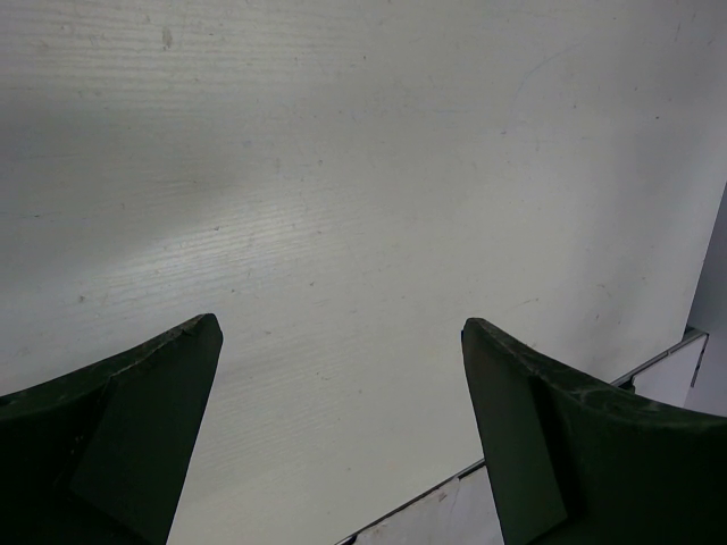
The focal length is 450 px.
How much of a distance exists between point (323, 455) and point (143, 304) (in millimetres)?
167

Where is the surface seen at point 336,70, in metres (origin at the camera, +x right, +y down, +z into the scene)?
(-0.009, -0.105, 0.227)

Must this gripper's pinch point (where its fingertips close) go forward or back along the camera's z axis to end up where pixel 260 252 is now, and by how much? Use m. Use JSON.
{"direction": "forward", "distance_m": 0.087}

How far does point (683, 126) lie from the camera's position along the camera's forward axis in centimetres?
43.1

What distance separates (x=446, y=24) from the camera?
9.99 inches

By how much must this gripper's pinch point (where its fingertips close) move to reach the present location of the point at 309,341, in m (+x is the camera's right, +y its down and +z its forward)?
(-0.022, 0.022, 0.123)

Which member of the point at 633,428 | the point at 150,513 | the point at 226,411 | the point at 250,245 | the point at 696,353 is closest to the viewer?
the point at 633,428

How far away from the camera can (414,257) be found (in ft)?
0.970

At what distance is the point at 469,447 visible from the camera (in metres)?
0.406

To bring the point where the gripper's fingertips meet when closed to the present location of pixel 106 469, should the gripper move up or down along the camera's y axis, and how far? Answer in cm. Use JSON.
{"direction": "down", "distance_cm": 2.0}

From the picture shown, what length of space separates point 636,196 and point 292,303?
362mm

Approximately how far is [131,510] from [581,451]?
9.0 centimetres

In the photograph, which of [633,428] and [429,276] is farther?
[429,276]

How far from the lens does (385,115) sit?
0.251m

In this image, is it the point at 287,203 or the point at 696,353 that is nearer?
the point at 287,203

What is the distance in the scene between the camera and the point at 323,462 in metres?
0.312

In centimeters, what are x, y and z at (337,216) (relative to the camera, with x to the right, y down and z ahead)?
(-1.0, -3.5, 25.5)

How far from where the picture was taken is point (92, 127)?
0.180 metres

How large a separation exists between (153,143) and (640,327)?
0.551 m

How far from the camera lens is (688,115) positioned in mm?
430

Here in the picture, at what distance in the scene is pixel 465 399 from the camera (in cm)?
37.8

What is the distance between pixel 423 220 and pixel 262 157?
116mm

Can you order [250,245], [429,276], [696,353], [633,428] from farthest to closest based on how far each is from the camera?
[696,353] > [429,276] > [250,245] > [633,428]

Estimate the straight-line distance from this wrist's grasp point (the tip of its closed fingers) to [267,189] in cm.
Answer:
10.7

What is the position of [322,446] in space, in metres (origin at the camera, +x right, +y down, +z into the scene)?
(-0.023, 0.117, 0.306)

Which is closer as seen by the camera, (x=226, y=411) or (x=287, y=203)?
(x=287, y=203)

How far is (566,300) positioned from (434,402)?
0.545ft
